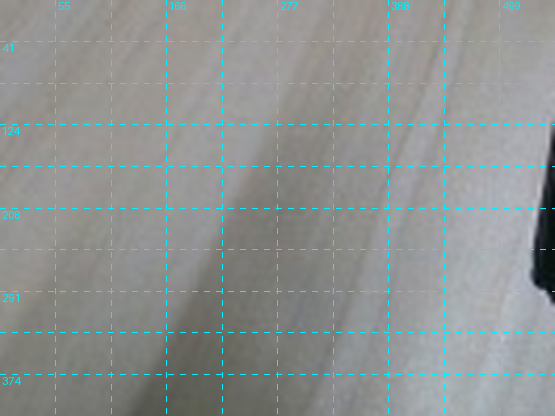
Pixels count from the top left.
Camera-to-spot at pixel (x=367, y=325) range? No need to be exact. 147 millimetres
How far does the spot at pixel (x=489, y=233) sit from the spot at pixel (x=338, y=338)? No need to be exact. 33 millimetres
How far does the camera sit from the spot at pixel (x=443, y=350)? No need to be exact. 149 millimetres
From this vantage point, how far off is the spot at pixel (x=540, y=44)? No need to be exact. 174 millimetres
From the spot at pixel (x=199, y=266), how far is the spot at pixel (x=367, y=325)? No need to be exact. 27 millimetres
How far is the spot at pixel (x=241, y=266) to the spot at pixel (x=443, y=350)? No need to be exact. 34 millimetres
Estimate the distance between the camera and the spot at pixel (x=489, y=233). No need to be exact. 158 millimetres
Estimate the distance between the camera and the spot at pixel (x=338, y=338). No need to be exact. 145 millimetres
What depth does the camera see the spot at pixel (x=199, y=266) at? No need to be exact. 143 millimetres
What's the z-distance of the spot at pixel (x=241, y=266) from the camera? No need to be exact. 144 millimetres
